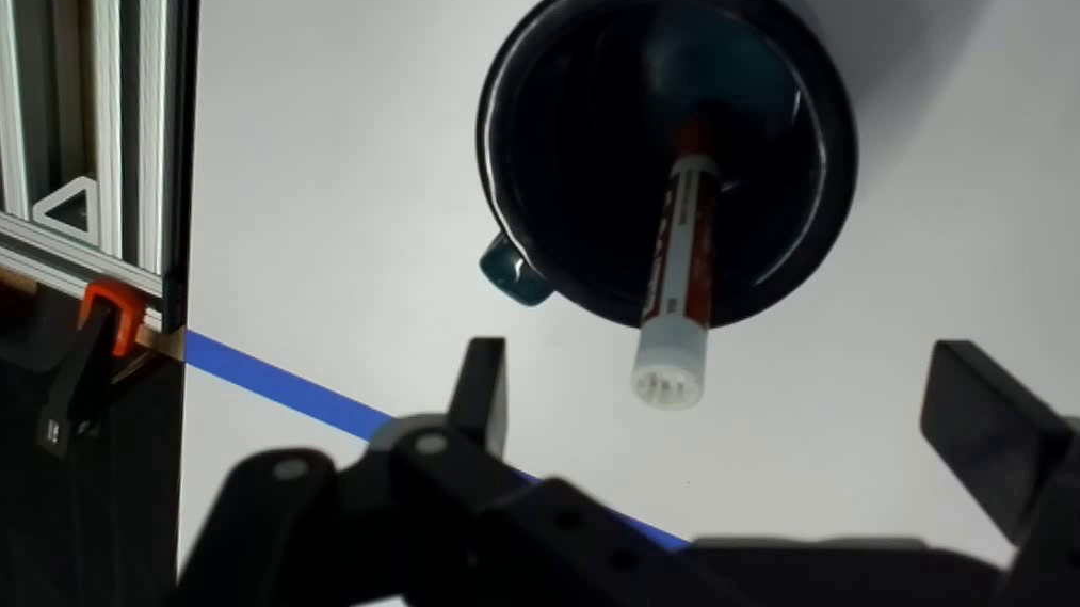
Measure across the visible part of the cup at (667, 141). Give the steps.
Physical size ≈ 10.0 cm
Endpoints: (477, 141), (855, 141)
Apparent size = 855 − 477 = 378 px
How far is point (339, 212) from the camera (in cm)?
35.6
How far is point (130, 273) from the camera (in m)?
0.40
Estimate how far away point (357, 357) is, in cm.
39.3
